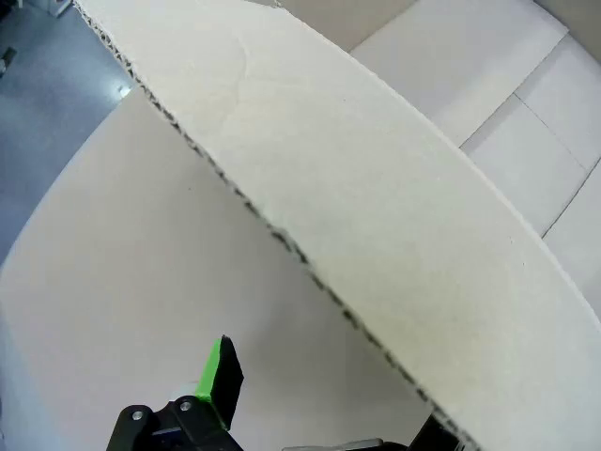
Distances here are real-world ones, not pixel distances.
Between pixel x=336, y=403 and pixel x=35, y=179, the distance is 2.05m.
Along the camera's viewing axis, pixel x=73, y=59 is 1.61m out.
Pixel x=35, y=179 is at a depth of 1.52m.
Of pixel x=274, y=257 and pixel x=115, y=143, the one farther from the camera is pixel x=115, y=143.
